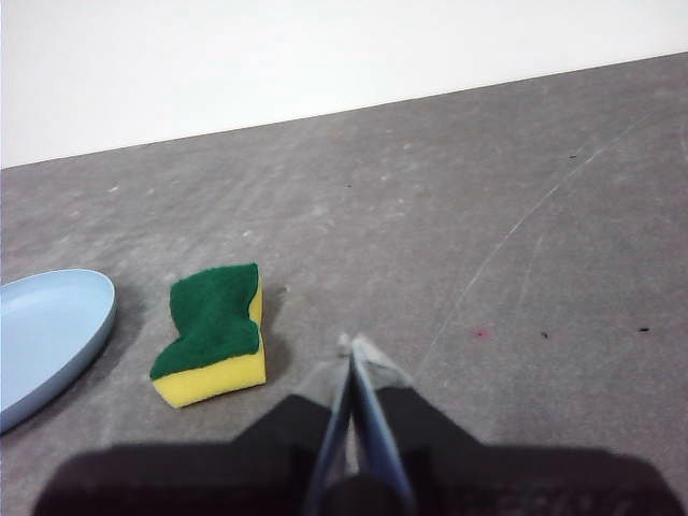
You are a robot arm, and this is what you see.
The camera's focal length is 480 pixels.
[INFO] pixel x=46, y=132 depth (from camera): 887 millimeters.
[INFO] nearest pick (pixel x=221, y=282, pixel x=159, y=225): Pixel x=221, y=282.
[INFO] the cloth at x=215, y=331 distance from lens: 305 millimeters.
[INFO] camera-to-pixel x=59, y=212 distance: 663 millimeters.
